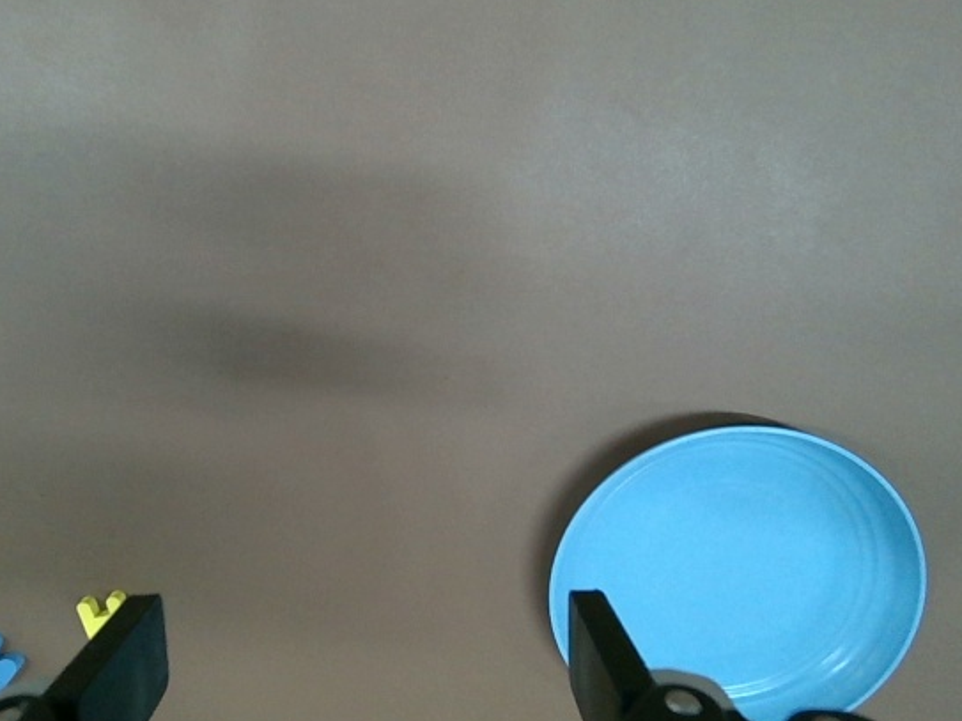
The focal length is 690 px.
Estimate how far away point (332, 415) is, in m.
0.388
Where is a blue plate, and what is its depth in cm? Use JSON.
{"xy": [753, 553], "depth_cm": 38.3}
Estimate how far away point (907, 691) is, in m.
0.399
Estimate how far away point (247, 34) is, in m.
0.343
